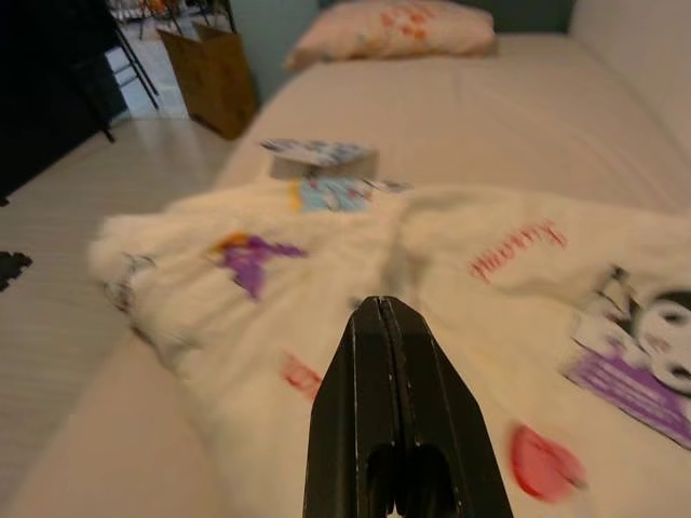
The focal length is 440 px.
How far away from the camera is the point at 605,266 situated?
541mm

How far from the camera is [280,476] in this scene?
348 mm

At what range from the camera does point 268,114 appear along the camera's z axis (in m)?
0.996

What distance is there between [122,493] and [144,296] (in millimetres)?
196

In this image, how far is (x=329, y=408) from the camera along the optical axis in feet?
0.253

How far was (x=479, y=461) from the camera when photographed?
0.221 ft

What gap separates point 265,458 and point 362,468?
0.337 metres

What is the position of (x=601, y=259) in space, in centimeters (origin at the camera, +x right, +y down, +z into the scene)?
(31.6, 0.3, 54.8)

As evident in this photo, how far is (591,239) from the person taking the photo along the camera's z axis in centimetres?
57.5

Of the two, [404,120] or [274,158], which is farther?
[404,120]

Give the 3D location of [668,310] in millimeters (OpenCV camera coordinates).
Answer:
(367, 61, 505)

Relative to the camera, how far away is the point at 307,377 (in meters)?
0.384

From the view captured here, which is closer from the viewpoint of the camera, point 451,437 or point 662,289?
point 451,437

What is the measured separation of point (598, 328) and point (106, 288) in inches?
23.37

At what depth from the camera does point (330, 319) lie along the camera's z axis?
42.7cm

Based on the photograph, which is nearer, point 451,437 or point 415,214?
point 451,437

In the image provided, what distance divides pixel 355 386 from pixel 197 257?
0.458 metres

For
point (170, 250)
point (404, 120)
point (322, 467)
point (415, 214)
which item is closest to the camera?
point (322, 467)

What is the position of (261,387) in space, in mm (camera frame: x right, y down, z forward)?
(-78, 120, 404)

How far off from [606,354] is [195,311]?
43.8cm

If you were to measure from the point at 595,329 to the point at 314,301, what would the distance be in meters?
0.322

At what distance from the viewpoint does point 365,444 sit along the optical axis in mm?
67

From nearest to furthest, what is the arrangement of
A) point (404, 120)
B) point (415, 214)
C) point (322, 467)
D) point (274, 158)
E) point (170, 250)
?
point (322, 467)
point (170, 250)
point (415, 214)
point (274, 158)
point (404, 120)
